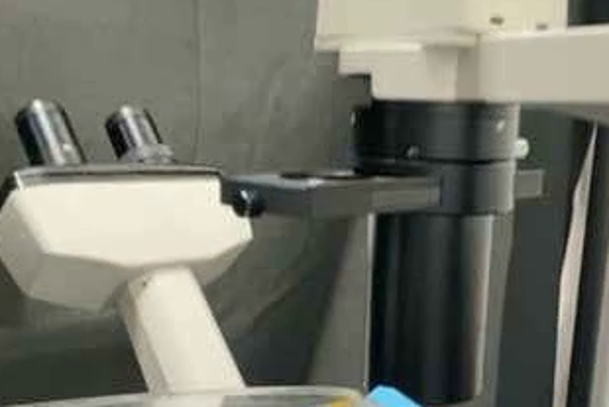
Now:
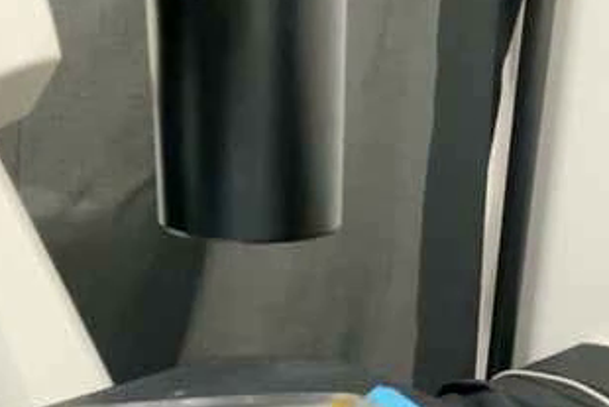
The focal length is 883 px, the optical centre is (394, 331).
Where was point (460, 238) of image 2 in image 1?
[535, 344]
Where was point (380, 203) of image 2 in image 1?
hidden
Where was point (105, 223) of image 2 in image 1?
[239, 337]
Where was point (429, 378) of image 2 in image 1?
out of view
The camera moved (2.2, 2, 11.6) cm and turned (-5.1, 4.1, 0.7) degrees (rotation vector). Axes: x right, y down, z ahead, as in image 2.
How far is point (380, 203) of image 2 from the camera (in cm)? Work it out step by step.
In image 1: hidden, so can't triangulate
Depth by eye ≈ 91.5 cm
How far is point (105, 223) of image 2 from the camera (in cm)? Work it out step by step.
In image 1: (239, 337)
Lens distortion: small
Without the rotation = (239, 337) rotated by (5.1, -4.1, -0.7) degrees = (172, 260)
Disparity in x = 172 - 105 = 67 px
Pixels from centre = 172 - 394 = -222 px
Depth = (focal length · move right - pixels from centre · move ahead) / disparity = (883 · 2.2 - (-222) · 11.6) / 67 = (1942.6 - (-2575.2)) / 67 = 4517.8 / 67 = 67.4 cm
